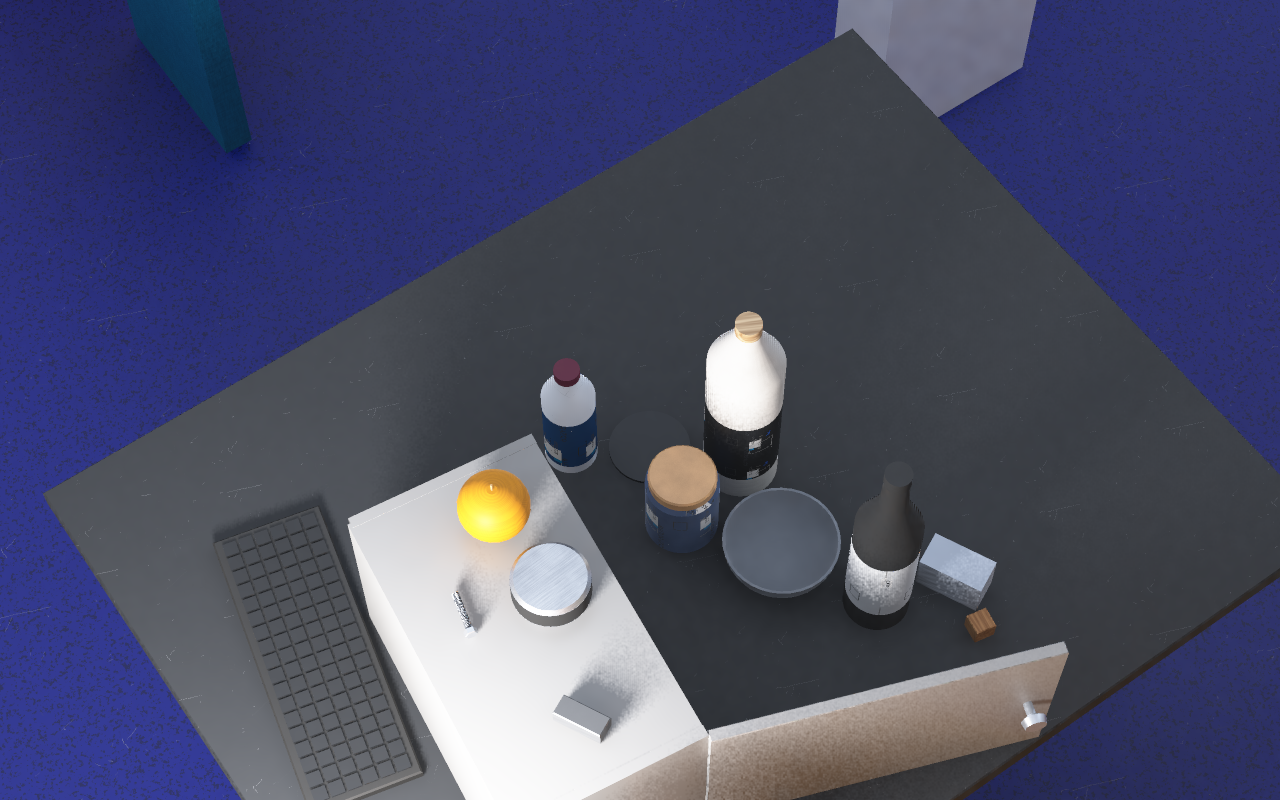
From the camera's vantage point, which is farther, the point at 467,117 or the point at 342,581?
the point at 467,117

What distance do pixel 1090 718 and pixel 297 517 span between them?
133.9 cm

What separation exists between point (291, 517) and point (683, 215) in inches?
24.87

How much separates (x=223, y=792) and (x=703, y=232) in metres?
1.142

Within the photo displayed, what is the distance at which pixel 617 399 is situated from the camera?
2.872 metres

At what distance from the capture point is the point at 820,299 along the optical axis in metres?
2.942

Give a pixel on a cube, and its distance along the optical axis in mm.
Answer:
(980, 625), 2692 mm

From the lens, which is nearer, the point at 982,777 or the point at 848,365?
the point at 982,777

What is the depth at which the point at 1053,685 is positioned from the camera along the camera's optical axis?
252.3 centimetres

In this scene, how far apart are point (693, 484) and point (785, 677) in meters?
0.241

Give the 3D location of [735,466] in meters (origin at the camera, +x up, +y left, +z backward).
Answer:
(-0.076, -0.110, -2.743)

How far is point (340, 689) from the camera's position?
266.5 cm

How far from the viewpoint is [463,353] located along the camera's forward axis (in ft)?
9.532

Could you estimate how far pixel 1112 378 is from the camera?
2.883 m

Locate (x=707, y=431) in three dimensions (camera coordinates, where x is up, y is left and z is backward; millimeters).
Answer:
(-36, -77, -2727)

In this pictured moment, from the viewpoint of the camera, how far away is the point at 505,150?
4.049m

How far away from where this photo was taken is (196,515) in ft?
9.171

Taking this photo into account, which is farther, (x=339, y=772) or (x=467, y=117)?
(x=467, y=117)
